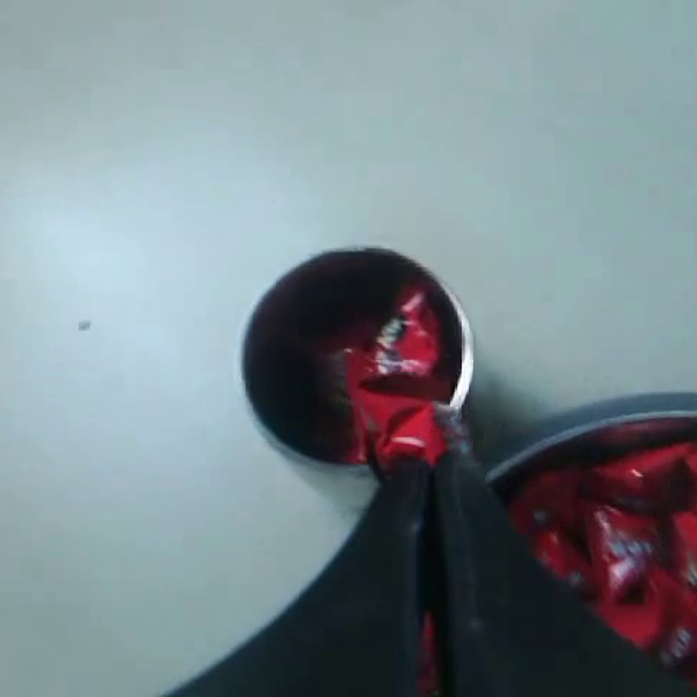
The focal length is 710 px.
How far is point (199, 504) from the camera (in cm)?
26.3
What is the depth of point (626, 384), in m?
0.270
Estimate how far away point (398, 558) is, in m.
0.084
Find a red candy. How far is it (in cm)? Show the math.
Pixel: (620, 537)
Edge pixels: (589, 554), (656, 550)
Span in pixels = sqrt((656 - 589)^2 + (554 - 550)^2) = 67 px
Actual span: about 2.2 cm
Distance = focal length * actual span / span in pixels = 710 * 2.2 / 67 = 23.3 cm
